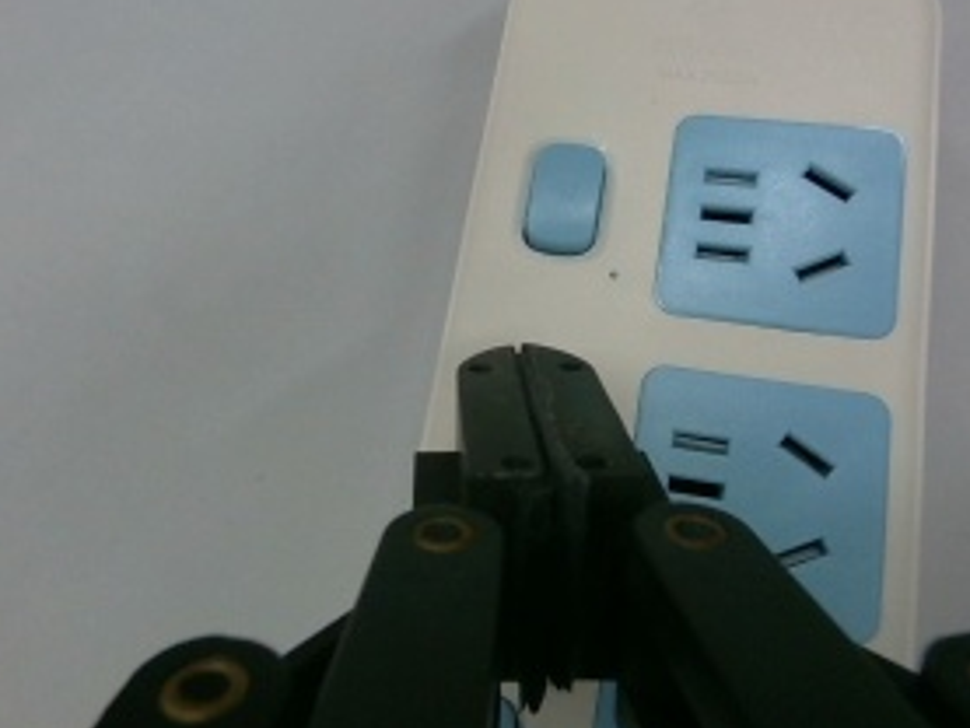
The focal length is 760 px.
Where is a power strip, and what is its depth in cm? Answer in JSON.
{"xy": [698, 229], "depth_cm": 11.7}
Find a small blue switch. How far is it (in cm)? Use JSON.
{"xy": [565, 204], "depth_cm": 12.1}
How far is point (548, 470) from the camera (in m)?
0.078
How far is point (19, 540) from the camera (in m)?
0.155
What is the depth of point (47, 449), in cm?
15.9
